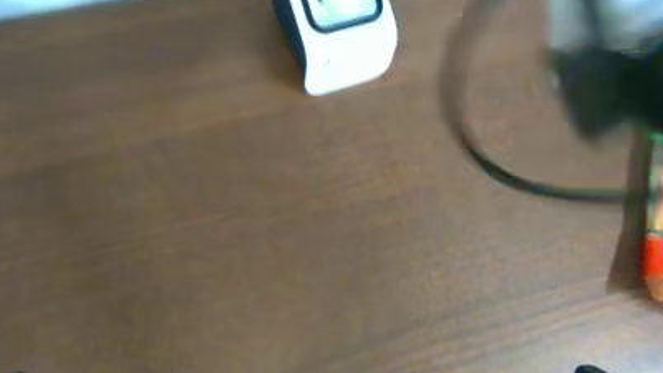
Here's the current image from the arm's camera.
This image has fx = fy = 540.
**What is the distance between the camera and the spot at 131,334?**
42.0 cm.

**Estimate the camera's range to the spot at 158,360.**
41.7 cm.

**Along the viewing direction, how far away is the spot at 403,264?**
48.5 cm.

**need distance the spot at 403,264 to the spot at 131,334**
23.9 cm.

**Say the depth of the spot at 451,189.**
51.9 cm.

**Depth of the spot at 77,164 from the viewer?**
45.6 cm.

